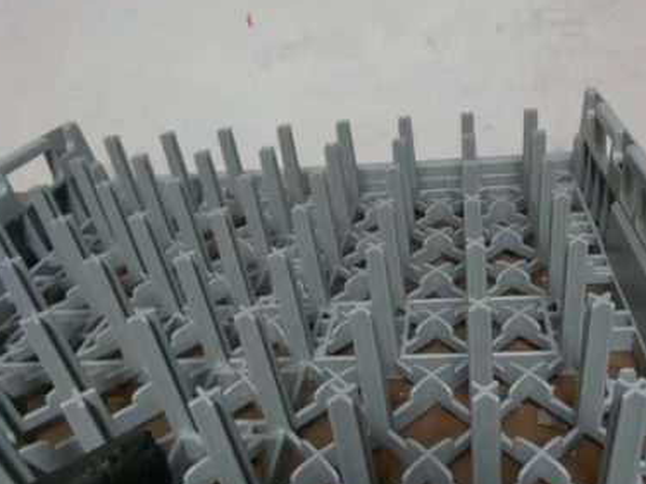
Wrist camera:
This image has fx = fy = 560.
Pixel (598, 166) and pixel (583, 366) differ in depth, and the closer of them is pixel (583, 366).
Of pixel (522, 100) and pixel (133, 395), the more distant from the viewpoint is pixel (522, 100).
The distance from the camera to pixel (354, 457) is 21.6 centimeters.
